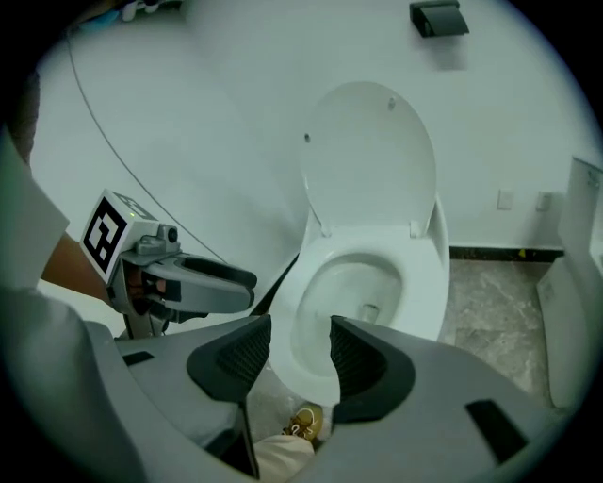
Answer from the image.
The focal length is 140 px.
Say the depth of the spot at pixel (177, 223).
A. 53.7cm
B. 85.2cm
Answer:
A
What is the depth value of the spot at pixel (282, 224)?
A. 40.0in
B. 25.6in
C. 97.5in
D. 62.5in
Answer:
A
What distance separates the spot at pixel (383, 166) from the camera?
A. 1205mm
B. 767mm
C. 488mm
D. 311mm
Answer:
D
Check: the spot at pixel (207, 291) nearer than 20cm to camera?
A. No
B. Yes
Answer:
B
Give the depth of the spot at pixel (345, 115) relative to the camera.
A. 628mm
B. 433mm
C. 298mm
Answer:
C
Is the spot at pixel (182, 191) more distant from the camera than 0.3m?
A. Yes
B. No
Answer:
A
